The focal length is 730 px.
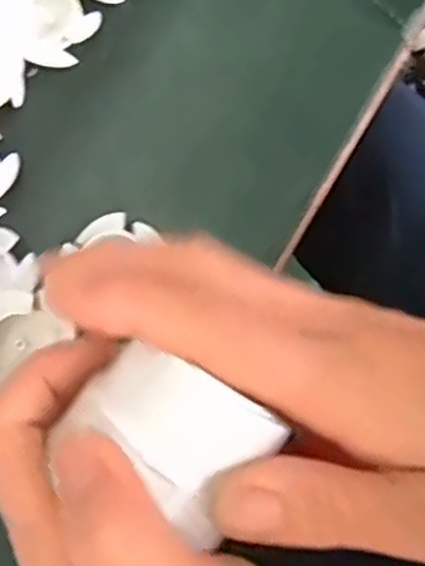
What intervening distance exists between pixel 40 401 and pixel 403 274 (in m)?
0.349

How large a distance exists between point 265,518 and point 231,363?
0.038m

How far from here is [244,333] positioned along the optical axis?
0.192m

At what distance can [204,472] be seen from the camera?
0.622 feet

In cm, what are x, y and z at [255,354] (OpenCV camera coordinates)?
(1.0, 1.8, 19.2)

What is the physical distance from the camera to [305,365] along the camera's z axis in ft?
0.637

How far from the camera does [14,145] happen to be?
0.294 metres

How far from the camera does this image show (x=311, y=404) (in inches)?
7.65

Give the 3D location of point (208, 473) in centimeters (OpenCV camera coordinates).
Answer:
(-0.2, 4.7, 19.0)

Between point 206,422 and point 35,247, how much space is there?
125mm

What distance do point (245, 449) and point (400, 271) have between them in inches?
13.20

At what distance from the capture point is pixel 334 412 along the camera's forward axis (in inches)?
7.68

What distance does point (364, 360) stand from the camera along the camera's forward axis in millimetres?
198

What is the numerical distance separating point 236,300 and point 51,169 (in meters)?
0.138

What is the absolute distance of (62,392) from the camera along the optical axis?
0.679ft

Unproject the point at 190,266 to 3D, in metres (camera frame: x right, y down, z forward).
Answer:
(-0.006, -0.005, 0.204)

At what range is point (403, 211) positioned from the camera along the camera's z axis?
19.95 inches
